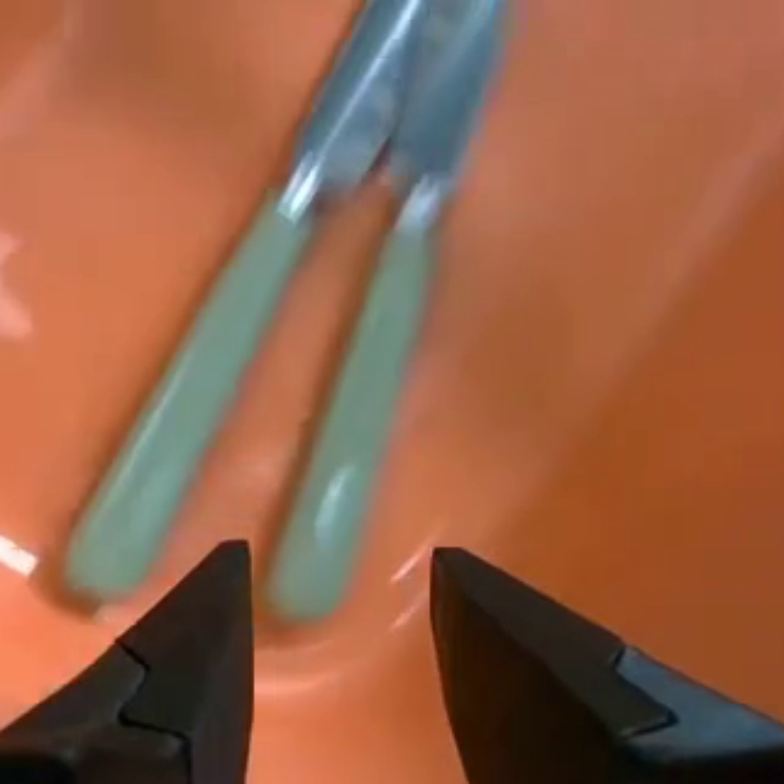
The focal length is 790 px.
(1) left or right for the thin teal-tinted utensil at x=472, y=50
Solution: right
(2) Would the hand remain short of the thin teal-tinted utensil at x=472, y=50 following a 4.9 cm forward move along its axis? (yes/no)
Solution: yes
